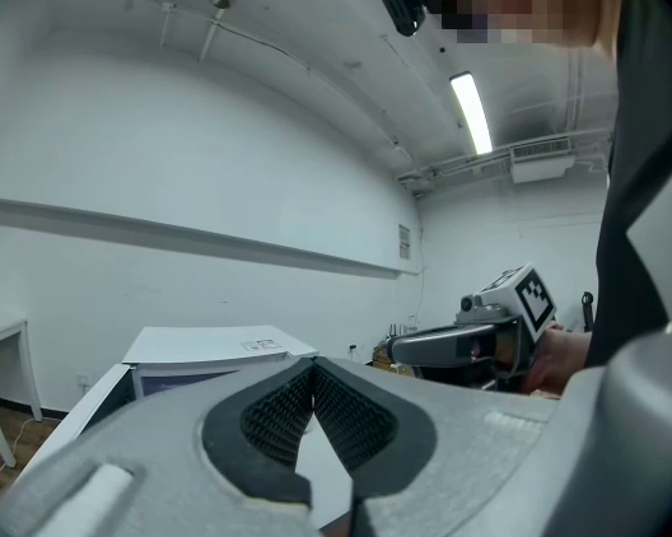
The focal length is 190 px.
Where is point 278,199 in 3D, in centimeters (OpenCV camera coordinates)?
(-48.7, -59.5, 153.5)

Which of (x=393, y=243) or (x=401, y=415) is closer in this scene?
(x=401, y=415)

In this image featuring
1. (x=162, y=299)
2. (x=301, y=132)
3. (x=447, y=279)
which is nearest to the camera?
(x=162, y=299)

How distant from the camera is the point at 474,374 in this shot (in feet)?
0.553

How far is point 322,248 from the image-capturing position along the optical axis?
187.8 centimetres

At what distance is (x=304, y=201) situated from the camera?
173.9 centimetres

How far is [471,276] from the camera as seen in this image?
9.641 feet

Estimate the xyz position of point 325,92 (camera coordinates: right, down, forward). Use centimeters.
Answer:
(-7.3, -187.7, 161.2)

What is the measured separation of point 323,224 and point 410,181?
2254mm

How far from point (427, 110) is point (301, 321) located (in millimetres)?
2949

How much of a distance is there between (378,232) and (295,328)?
1.679 m

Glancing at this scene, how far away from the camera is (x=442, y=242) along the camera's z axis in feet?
11.117

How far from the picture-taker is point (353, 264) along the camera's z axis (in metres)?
2.371

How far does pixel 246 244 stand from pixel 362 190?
164.5 cm

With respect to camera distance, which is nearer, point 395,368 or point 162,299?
point 162,299

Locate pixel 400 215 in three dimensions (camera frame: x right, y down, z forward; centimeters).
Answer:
(109.1, -88.5, 313.4)

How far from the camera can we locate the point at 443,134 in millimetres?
2299

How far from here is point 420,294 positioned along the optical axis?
3.561 metres

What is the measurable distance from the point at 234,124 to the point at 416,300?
376.4 centimetres

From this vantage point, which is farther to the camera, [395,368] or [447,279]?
[447,279]

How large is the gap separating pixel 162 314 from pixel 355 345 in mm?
2137

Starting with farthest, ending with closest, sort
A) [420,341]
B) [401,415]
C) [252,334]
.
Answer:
[252,334]
[420,341]
[401,415]

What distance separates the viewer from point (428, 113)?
1.986 metres
